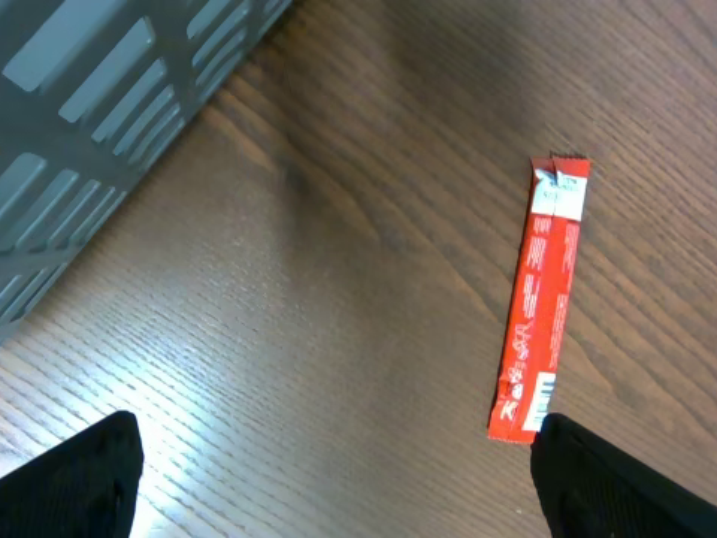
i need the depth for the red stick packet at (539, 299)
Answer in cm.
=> 26 cm
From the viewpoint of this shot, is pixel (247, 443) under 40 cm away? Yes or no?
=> yes
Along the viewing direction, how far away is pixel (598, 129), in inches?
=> 11 in
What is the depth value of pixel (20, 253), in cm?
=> 14 cm
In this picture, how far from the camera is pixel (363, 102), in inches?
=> 10 in
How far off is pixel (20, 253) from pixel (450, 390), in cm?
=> 21 cm
